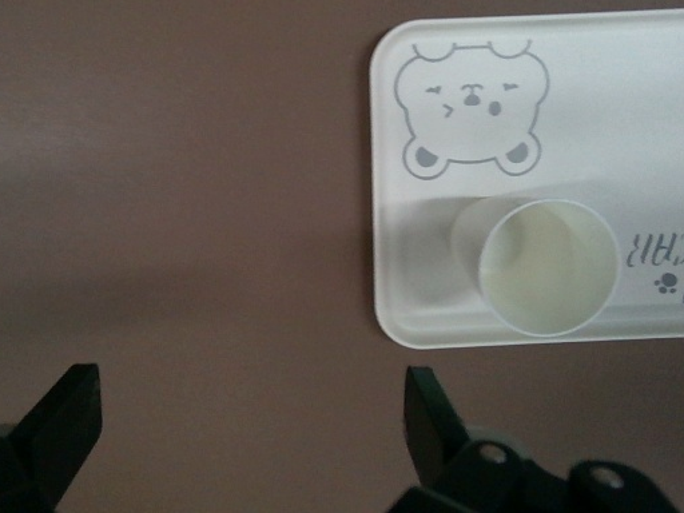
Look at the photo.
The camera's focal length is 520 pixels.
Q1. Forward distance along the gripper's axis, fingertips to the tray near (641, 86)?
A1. 19.1 centimeters

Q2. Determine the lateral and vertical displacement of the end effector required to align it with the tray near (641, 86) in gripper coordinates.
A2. right by 24.9 centimeters, up by 12.1 centimeters

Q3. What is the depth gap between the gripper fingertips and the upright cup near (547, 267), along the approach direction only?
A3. 19.4 centimeters

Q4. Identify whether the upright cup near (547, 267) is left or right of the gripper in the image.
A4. right

